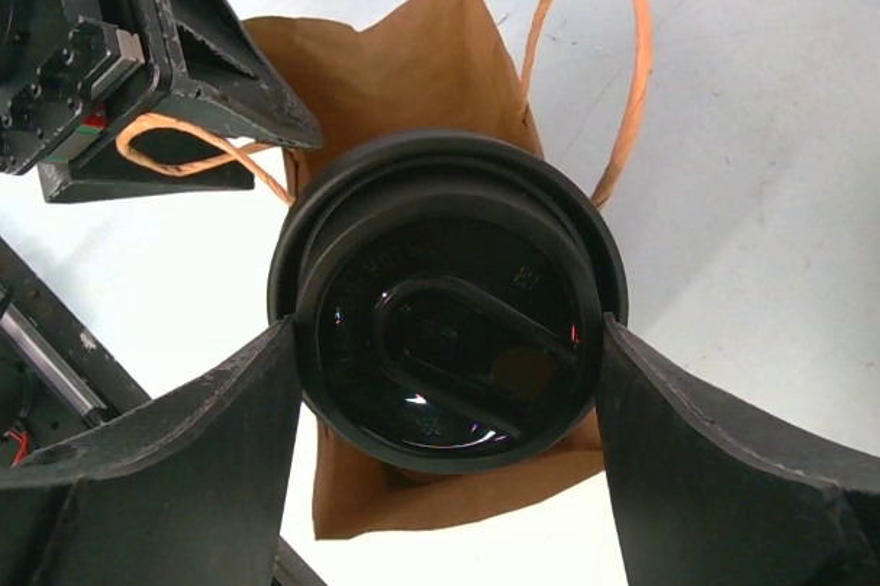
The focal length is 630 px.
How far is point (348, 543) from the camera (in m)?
0.457
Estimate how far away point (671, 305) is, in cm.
49.5
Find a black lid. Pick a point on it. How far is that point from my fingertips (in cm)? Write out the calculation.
Where the fingertips would meet: pixel (449, 336), depth ≈ 14.9 cm
Black lid: pixel (448, 283), depth ≈ 13.6 cm
Ahead = object depth - fingertip depth = 13.6 - 14.9 = -1.3 cm
Right of the fingertips ≈ 0.0 cm
Down from the fingertips ≈ -1.3 cm
Straight-line distance = √(ahead² + right² + down²) = √((-1.3)² + 0.0² + (-1.3)²) = 1.8 cm
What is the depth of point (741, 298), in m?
0.495
